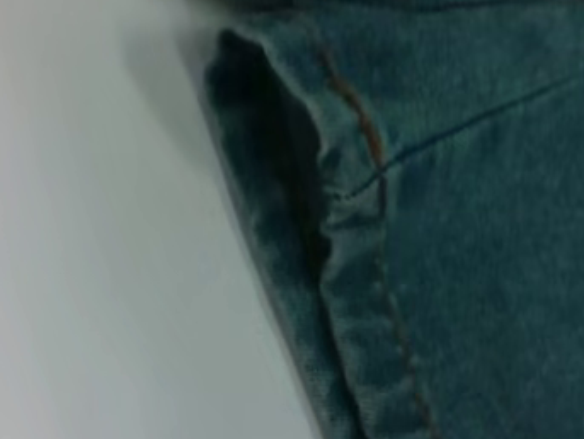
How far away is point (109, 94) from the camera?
0.199 meters

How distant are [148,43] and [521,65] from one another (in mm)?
87

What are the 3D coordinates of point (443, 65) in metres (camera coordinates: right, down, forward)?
(0.033, -0.033, 0.224)

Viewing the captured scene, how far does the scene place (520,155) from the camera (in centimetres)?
24.2

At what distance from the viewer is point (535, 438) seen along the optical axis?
223 mm

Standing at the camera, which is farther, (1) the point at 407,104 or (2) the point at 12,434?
(1) the point at 407,104

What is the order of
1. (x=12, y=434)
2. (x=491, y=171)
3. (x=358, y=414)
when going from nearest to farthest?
(x=12, y=434) → (x=358, y=414) → (x=491, y=171)

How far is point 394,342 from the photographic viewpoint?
0.684 ft

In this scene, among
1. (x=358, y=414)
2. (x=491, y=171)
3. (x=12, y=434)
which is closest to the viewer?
(x=12, y=434)

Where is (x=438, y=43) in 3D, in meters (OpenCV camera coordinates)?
(0.031, -0.038, 0.225)

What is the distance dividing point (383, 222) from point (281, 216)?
0.021 metres

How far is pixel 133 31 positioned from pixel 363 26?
0.047 meters

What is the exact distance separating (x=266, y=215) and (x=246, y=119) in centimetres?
2.0

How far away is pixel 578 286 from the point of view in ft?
0.801

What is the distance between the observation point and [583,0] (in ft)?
0.846

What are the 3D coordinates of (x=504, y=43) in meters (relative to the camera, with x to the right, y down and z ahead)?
(0.048, -0.040, 0.238)

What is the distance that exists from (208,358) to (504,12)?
110 millimetres

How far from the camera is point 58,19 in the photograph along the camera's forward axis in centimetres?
19.8

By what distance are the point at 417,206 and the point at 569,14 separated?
0.229ft

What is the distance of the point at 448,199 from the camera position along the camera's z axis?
0.226 m

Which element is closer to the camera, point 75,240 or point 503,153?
point 75,240

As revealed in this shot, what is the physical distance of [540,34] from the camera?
245 mm
